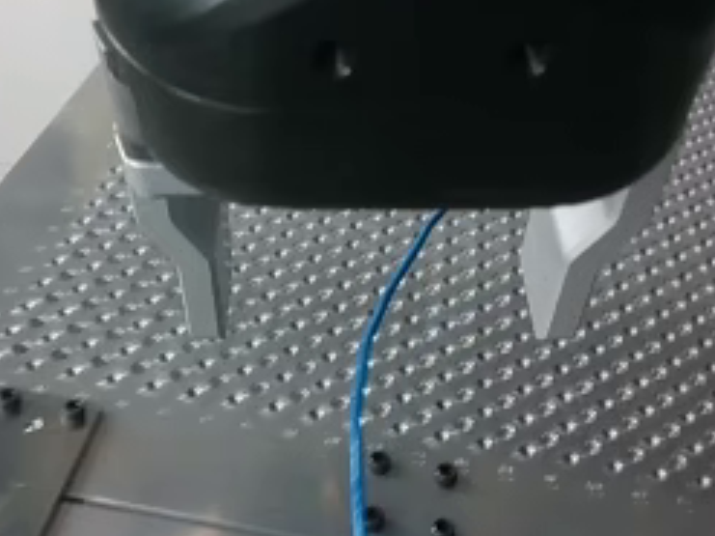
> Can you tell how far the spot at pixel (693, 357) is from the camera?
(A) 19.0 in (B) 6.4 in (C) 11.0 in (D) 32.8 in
(A)
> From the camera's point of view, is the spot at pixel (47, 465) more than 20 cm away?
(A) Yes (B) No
(A)
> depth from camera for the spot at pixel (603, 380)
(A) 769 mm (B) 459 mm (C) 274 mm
(B)
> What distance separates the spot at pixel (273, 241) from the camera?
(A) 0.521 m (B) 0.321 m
(A)
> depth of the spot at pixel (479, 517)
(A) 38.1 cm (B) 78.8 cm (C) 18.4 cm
(A)
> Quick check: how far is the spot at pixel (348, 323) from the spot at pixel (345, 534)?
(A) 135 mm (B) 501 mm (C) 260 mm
(A)
